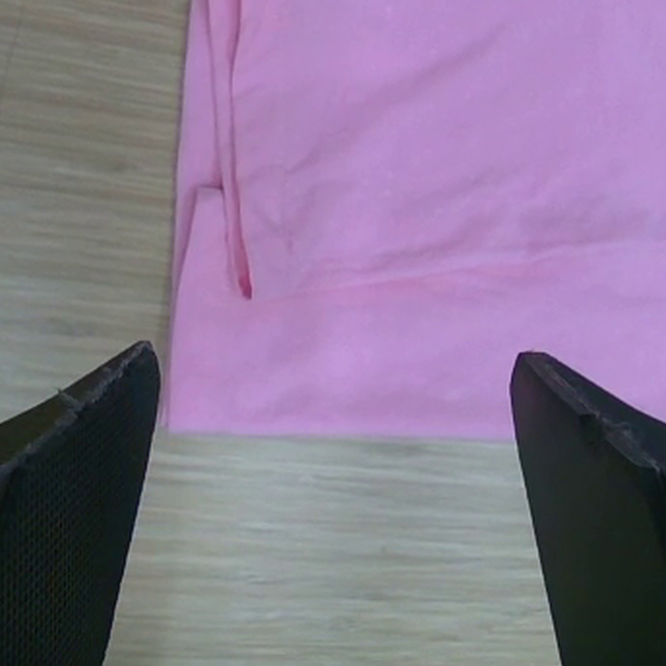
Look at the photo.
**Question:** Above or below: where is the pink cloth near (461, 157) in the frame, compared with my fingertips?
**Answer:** above

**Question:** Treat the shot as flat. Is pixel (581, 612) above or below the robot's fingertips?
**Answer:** below

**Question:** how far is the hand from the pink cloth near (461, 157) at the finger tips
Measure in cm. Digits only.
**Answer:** 20.7

